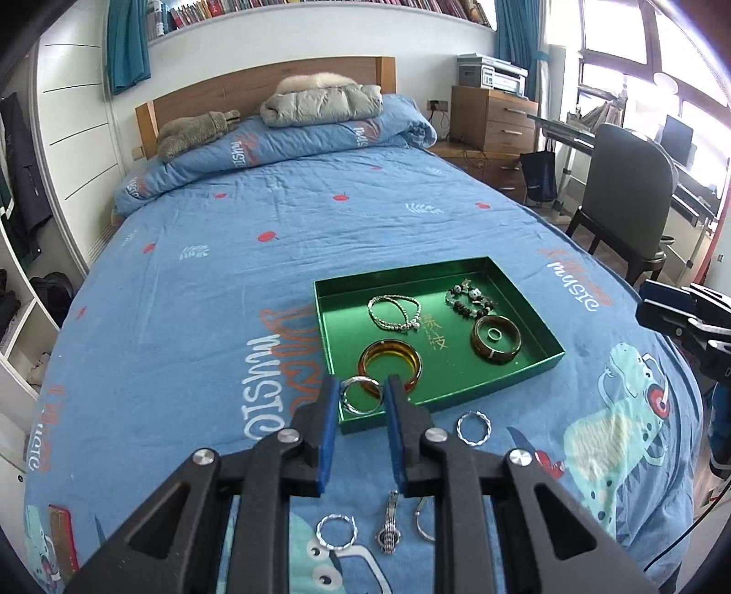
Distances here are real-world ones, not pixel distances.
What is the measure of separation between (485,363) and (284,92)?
1.36m

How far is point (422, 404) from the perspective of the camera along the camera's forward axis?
0.26 meters

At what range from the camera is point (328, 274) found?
1.506 feet

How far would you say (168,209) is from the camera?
0.80 meters

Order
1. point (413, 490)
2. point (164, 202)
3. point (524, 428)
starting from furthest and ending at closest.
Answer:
point (164, 202) > point (524, 428) > point (413, 490)

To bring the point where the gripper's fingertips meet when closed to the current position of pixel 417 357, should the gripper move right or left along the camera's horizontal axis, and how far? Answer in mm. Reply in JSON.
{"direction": "right", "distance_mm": 66}

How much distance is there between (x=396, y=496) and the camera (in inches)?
8.87

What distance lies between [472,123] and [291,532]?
2.01 m

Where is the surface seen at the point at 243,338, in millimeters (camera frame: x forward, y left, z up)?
(370, 166, -44)

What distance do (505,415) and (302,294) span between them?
0.33m

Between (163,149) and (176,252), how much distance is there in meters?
0.75

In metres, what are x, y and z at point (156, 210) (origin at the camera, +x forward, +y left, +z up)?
(0.820, 0.791, 0.375)

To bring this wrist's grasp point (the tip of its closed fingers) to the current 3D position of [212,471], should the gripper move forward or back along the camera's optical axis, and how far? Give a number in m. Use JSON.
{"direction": "back", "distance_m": 0.076}

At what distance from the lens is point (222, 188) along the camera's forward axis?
0.88 meters

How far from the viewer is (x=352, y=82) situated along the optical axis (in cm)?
106.6

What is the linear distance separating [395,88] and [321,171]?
100.2 cm

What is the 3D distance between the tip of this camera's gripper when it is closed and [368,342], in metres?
0.23

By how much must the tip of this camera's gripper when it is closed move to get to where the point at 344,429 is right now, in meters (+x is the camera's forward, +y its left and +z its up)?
(0.133, 0.018, -0.087)

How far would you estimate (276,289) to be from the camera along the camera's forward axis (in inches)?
17.35

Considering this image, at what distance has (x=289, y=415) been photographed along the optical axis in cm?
28.9

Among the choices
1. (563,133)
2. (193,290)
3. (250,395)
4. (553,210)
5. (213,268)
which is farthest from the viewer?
(553,210)

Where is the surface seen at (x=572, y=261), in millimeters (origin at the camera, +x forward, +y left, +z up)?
(496, -475, 104)

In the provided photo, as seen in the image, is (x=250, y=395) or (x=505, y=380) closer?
(x=505, y=380)

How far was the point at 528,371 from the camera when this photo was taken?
0.29m

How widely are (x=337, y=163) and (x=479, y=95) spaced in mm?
1133

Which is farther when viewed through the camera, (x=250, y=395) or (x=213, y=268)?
(x=213, y=268)

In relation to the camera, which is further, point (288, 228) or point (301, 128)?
point (301, 128)
